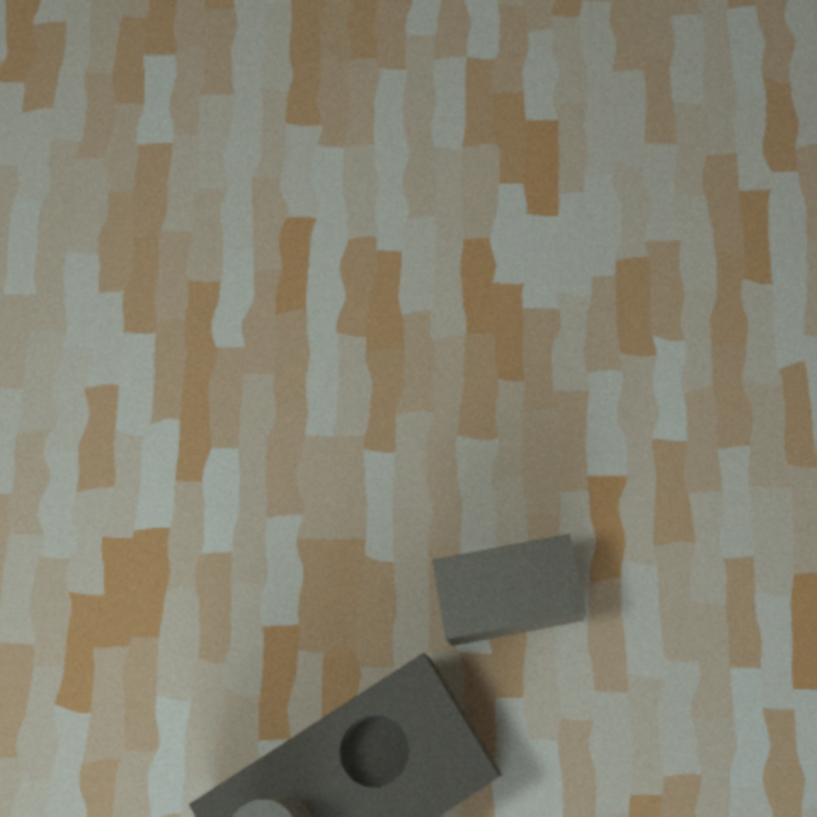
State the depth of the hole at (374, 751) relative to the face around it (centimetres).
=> 1.8
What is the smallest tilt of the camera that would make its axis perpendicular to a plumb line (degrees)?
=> 74
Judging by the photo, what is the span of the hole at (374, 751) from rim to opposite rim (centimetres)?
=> 3.4
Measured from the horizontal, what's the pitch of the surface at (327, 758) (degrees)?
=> 0
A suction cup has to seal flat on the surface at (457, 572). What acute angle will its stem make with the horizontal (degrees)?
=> 90
